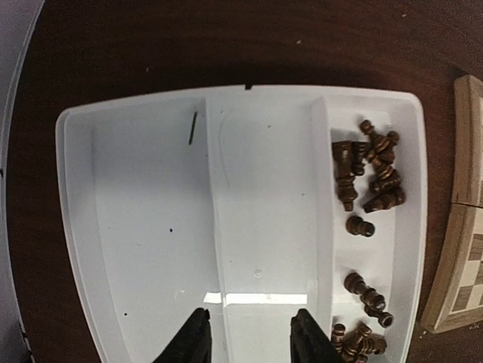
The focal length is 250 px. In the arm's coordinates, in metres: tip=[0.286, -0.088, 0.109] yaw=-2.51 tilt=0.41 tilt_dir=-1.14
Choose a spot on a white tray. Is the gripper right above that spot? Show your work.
White tray: at (223, 223)
Where the gripper would land: (239, 254)
Gap right in the picture ≈ -0.013 m
Gap up in the picture ≈ 0.025 m
Picture right, in the arm's axes = (cos(yaw), sin(yaw)) = (cos(-2.51), sin(-2.51)) = (-0.807, -0.590)
Picture up, in the arm's axes = (-sin(yaw), cos(yaw)) = (0.590, -0.807)
Move = gap right × picture right + gap up × picture up = -0.013 × (-0.807, -0.590) + 0.025 × (0.590, -0.807) = (0.025, -0.013) m
Target = tip + move = (0.286, -0.088) + (0.025, -0.013) = (0.311, -0.101) m
Length of the move = √(0.025² + (-0.013)²) = 0.028 m
Lined up (within 0.02 m)? 0.028 ≥ 0.02, so no
